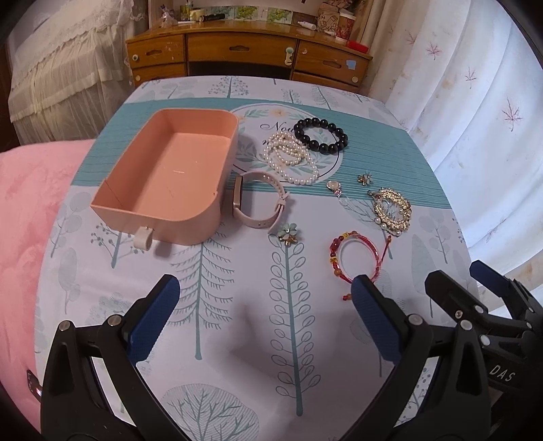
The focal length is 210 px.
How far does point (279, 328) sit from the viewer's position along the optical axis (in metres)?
0.17

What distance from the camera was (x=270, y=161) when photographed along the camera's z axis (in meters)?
0.27

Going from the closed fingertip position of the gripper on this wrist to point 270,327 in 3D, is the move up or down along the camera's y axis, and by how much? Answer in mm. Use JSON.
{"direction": "down", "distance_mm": 67}

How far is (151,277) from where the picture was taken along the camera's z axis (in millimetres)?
176

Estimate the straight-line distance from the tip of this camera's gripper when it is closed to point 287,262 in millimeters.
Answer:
77

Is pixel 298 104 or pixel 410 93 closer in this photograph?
pixel 298 104

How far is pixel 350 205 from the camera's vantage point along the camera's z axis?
0.825 ft

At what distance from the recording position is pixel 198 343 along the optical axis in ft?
0.50

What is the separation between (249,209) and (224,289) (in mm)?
91

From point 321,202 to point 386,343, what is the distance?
19.7 centimetres

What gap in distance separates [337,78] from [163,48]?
83.7 cm

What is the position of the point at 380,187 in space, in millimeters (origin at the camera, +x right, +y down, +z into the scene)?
(171, -39, 279)

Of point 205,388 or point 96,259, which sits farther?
point 96,259

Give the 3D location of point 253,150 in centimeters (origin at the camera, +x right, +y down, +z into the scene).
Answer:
(-1.8, -8.7, 28.2)

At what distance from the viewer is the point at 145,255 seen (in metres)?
0.19

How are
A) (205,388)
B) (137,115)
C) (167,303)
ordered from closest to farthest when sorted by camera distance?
(167,303)
(205,388)
(137,115)

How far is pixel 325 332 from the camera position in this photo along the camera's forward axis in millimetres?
168

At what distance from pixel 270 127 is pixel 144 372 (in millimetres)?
365

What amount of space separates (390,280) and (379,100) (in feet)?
2.58

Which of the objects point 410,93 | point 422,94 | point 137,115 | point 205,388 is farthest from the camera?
point 410,93

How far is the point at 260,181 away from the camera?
25.3 centimetres

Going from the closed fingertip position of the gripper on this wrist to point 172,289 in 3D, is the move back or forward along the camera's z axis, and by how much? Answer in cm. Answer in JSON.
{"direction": "back", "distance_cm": 3.3}

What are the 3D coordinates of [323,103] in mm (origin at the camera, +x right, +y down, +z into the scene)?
(123, -236, 394)

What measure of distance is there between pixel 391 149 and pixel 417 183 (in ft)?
0.28

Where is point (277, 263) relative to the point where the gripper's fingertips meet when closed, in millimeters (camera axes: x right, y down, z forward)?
(11, 14, 71)

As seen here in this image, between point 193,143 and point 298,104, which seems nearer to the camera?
point 193,143

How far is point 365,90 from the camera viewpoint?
767mm
